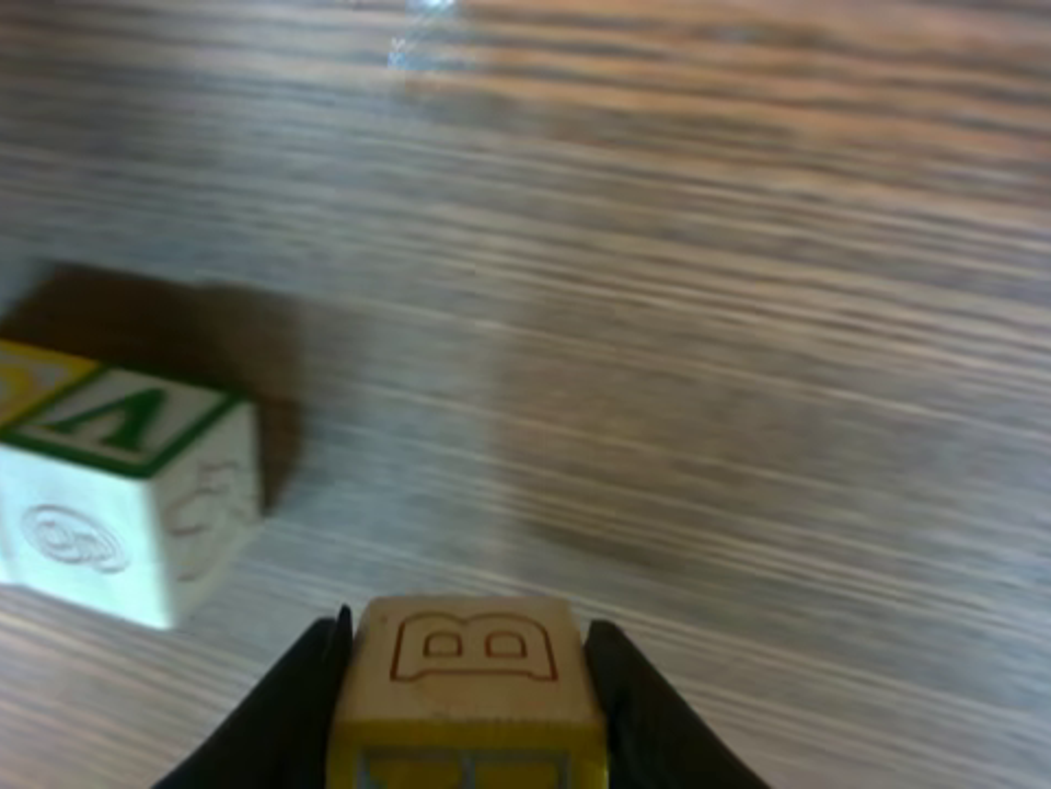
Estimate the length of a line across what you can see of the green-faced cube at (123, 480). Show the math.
Real size ≈ 4.0 cm
Endpoints: (92, 609), (150, 375)
Apparent size = √((150 − 92)² + (609 − 375)²) = 241 px
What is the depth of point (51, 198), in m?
0.118
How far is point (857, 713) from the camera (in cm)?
12.1
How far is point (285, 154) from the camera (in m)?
0.104
